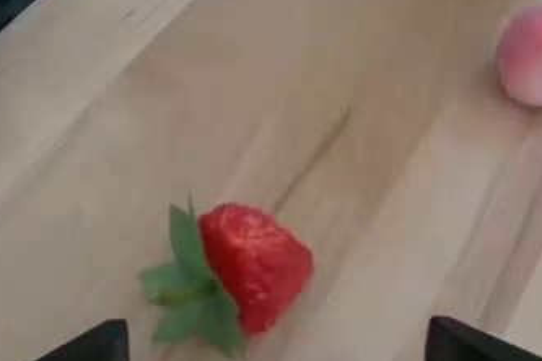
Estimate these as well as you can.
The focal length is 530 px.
the red toy strawberry at (253, 264) vertical misalignment, end effector frame ... Up by 1.1 centimetres
the red toy strawberry at (253, 264) lateral position vs fingertips ... Left by 0.4 centimetres
the red toy strawberry at (253, 264) approach-axis distance ahead of gripper ... 1.5 centimetres
